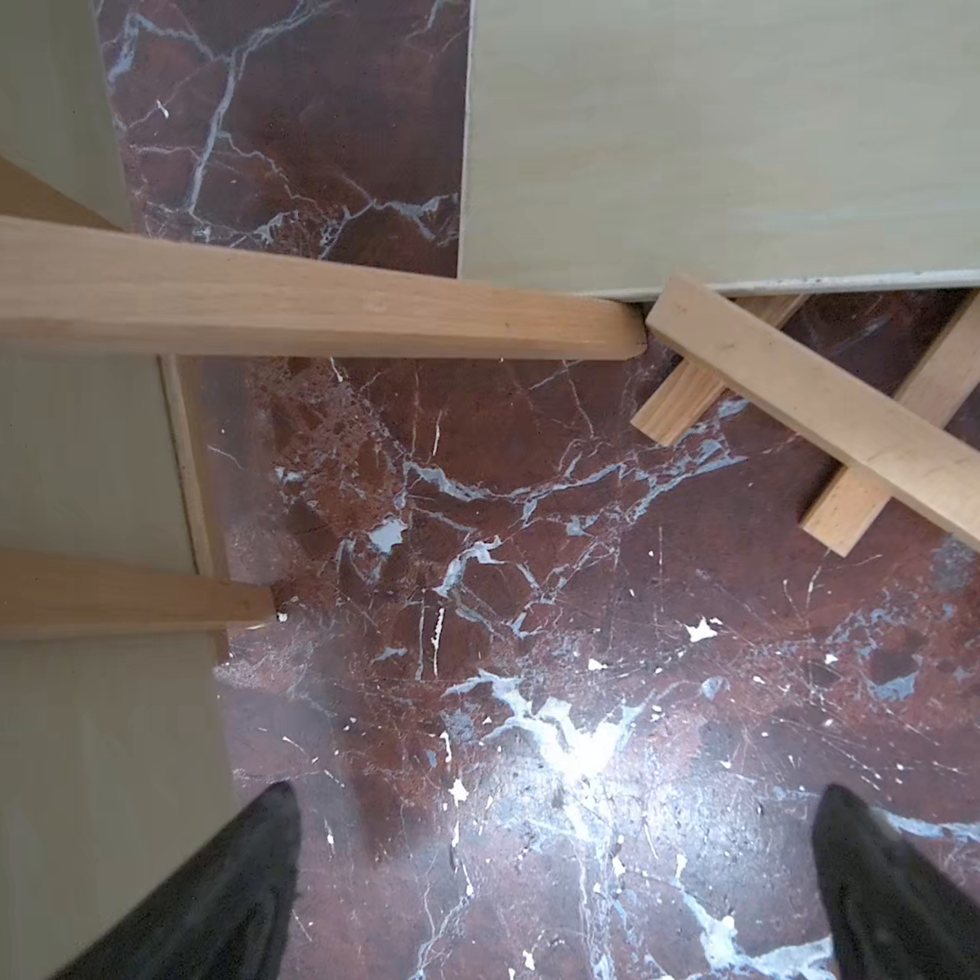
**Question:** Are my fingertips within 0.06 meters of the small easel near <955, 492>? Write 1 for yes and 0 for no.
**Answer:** 0

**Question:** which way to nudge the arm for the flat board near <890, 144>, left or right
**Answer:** Right.

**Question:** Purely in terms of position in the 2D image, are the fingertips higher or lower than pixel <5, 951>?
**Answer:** Higher.

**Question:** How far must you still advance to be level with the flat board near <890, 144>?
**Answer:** Roughly 15.5 centimeters.

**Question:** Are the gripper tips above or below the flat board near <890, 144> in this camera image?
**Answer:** Below.

